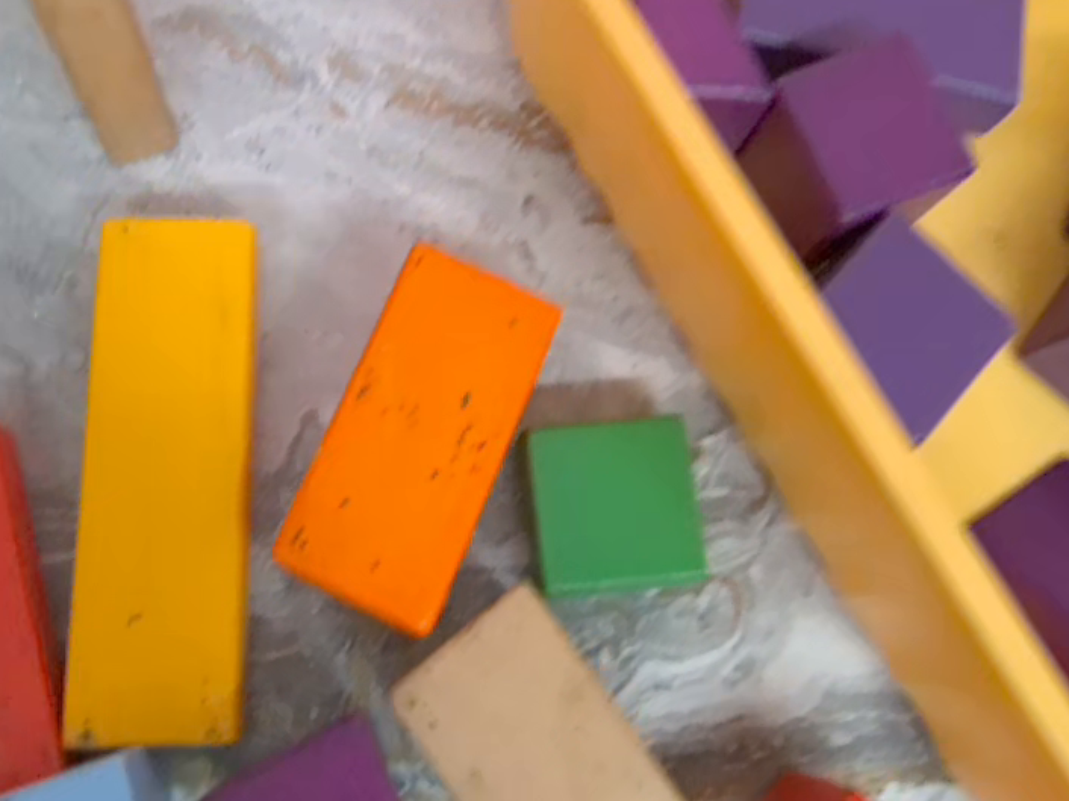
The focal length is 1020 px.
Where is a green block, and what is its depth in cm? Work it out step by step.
Pixel: (618, 521)
Edges: (533, 515), (695, 498)
Span in the image = sqrt((695 - 533)^2 + (515 - 498)^2) = 163 px
Physical span ≈ 3.0 cm
Distance = focal length * physical span / span in the image = 1020 * 3.0 / 163 = 18.8 cm
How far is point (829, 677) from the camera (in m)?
0.196
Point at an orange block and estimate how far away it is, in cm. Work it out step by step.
Pixel: (376, 535)
Edges: (346, 602), (497, 277)
Span in the image = sqrt((497 - 346)^2 + (602 - 277)^2) = 358 px
Physical span ≈ 5.8 cm
Distance = focal length * physical span / span in the image = 1020 * 5.8 / 358 = 16.5 cm
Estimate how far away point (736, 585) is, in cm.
19.9
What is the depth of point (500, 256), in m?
0.214
